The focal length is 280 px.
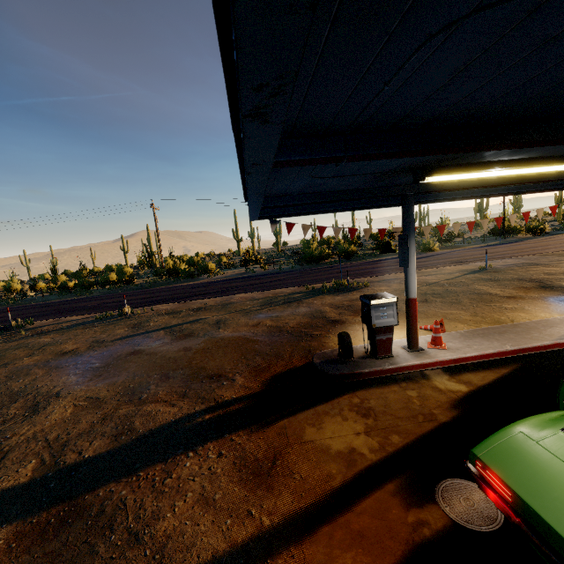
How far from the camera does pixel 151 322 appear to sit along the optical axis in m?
13.3

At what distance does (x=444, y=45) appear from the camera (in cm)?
155

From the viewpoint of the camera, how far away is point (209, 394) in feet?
21.3

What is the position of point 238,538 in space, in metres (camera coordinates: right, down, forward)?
(-0.51, 2.99, 3.28)

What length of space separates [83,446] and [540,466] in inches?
263

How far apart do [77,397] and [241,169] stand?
689 cm

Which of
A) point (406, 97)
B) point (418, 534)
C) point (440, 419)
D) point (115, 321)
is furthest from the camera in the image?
point (115, 321)

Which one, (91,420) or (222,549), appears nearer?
(222,549)

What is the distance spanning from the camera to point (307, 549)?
3135mm

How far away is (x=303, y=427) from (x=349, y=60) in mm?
5173

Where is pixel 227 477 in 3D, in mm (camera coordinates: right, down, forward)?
(-797, 2871, 4148)

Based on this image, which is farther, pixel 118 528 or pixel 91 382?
pixel 91 382

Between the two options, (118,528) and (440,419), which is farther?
(440,419)

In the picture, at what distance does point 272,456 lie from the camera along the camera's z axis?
178 inches

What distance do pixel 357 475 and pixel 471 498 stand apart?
1.35m

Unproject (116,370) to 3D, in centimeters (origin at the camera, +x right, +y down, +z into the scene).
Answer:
(-494, 265, 843)

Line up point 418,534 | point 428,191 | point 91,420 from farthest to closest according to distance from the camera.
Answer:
1. point 428,191
2. point 91,420
3. point 418,534

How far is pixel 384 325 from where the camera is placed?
265 inches

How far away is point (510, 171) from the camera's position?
4.99 metres

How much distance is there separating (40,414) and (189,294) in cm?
1296

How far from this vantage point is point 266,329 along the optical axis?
10.7 metres

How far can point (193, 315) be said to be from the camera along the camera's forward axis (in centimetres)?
1366

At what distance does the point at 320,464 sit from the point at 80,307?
832 inches
